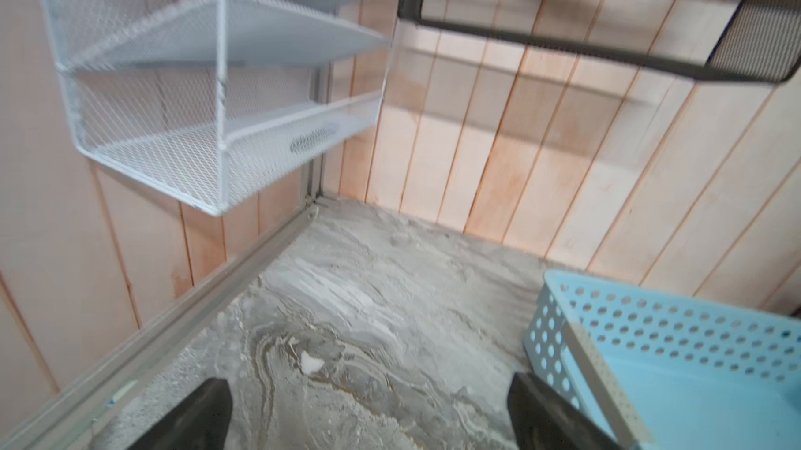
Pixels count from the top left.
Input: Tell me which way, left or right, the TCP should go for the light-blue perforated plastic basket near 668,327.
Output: Right.
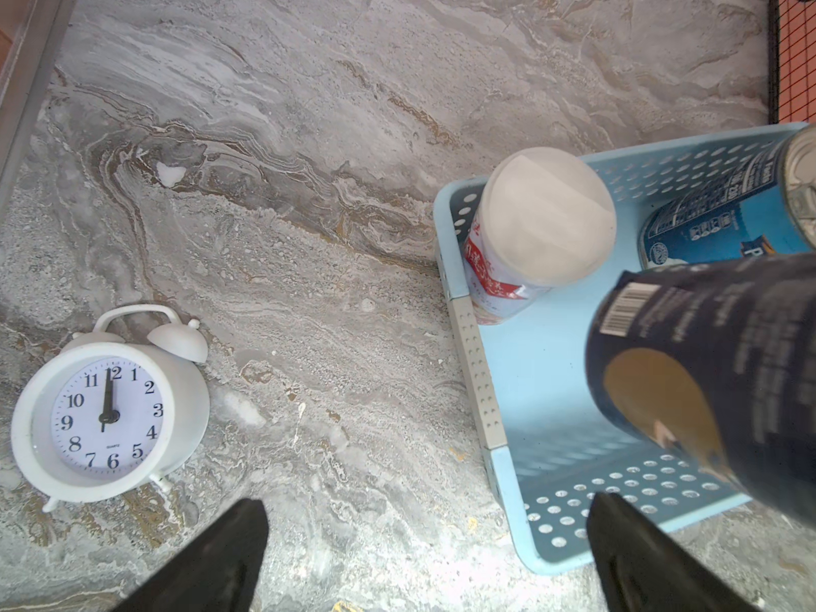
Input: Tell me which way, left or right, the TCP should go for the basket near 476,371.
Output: Right.
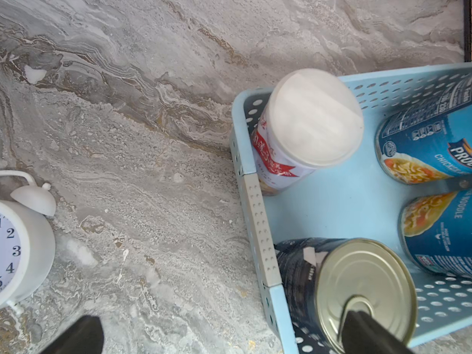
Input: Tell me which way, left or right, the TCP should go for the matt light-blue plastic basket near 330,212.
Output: Right.
